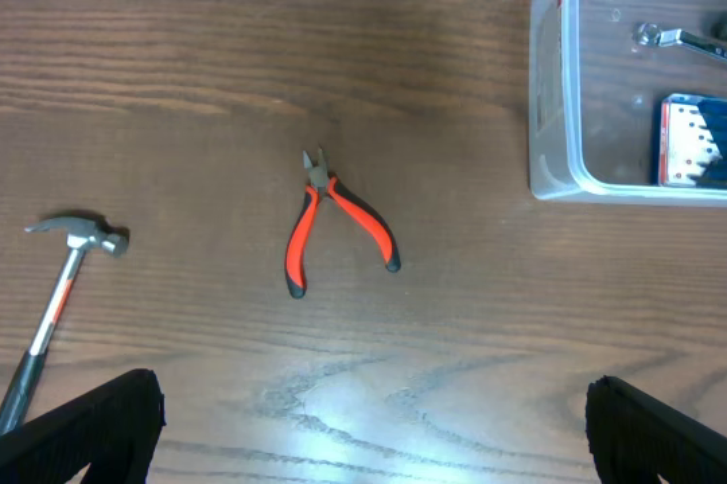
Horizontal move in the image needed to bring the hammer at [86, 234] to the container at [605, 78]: right.
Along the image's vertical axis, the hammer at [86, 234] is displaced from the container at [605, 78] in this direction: down.
